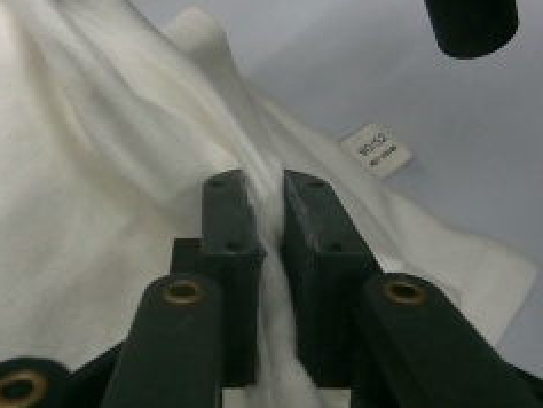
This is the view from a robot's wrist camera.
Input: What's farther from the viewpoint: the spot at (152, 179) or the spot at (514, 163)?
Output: spot at (514, 163)
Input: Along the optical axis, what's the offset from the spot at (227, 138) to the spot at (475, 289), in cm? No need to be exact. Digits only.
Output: 7
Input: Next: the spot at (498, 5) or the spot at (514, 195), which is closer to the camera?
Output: spot at (498, 5)
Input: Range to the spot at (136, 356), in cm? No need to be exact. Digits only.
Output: 6
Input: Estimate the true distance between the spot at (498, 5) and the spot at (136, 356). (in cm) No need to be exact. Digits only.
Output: 14
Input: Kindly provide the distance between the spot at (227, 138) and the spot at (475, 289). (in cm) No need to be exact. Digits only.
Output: 12
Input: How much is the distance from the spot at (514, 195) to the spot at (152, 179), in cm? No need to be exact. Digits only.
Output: 16
